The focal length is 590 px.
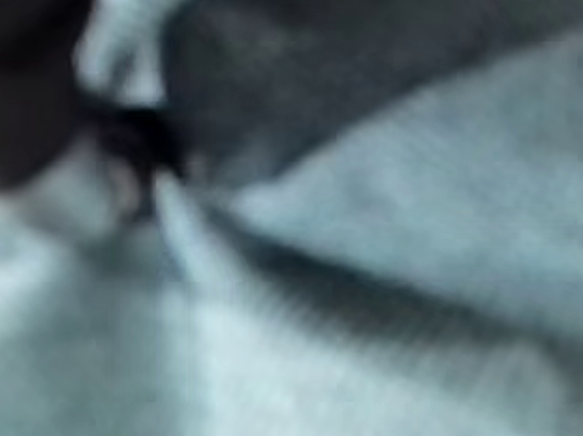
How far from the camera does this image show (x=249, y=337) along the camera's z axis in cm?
10.0

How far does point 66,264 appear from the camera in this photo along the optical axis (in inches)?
3.83

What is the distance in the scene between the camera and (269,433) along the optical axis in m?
0.100

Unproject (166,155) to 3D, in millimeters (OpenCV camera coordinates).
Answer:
(-22, -11, 100)

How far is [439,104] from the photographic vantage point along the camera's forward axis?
0.095 meters

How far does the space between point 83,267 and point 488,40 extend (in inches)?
2.93

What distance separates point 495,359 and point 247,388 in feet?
0.124

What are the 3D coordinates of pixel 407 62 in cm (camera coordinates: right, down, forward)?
(1.8, -2.4, 9.6)

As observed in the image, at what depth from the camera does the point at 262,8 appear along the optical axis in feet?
0.315

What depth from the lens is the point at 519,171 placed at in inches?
3.71

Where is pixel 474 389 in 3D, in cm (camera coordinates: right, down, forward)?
(2.6, 2.5, 9.6)

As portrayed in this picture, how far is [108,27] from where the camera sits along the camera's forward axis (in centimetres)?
9.7

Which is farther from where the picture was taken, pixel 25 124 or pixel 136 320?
pixel 136 320

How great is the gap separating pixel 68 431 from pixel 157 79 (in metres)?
0.060

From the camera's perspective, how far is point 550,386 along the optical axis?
0.098m

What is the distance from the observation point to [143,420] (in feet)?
0.332

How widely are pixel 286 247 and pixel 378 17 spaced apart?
4.0 centimetres

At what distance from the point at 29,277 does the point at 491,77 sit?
0.263ft

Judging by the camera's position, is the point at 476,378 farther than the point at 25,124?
Yes

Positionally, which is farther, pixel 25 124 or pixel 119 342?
pixel 119 342

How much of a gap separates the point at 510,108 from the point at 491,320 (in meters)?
0.033
